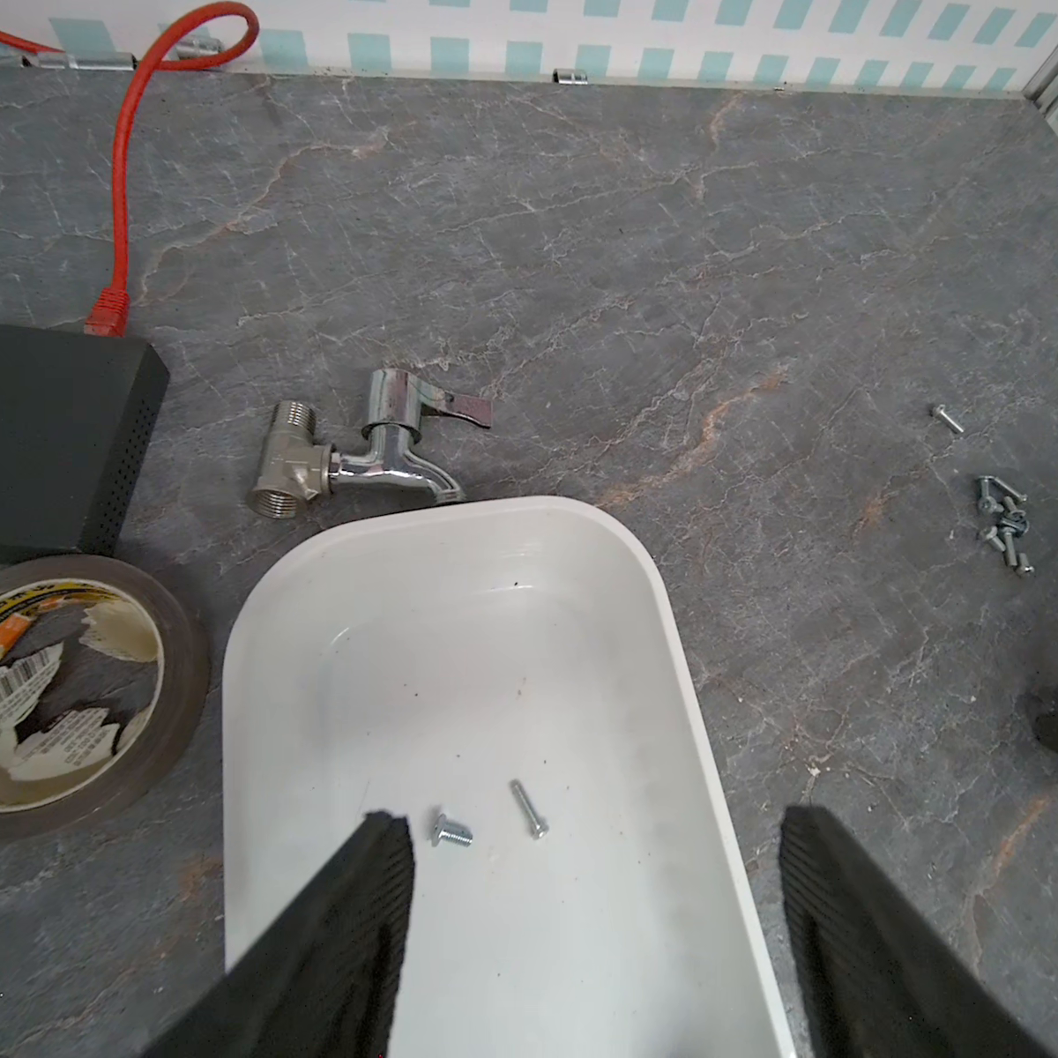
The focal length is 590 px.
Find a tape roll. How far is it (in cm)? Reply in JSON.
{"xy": [42, 696], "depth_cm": 23.7}
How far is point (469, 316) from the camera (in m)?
0.359
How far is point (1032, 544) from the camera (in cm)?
38.4
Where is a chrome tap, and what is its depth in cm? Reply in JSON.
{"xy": [301, 472], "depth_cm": 27.5}
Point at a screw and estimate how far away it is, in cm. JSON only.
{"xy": [536, 824], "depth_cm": 25.2}
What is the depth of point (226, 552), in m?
0.275
